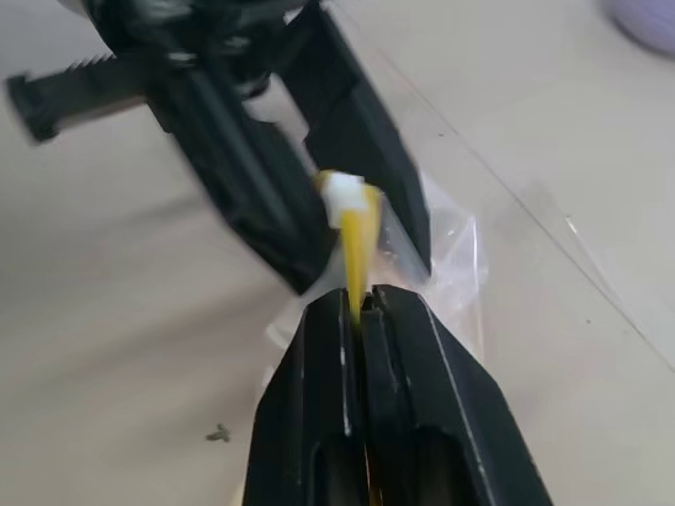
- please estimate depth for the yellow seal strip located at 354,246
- 4.1 in
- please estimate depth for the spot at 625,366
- 9.7 in
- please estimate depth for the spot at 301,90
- 5.9 in
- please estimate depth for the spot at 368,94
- 5.6 in
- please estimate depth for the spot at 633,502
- 8.1 in
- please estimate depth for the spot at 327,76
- 5.7 in
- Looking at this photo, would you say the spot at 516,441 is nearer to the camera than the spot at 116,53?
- Yes
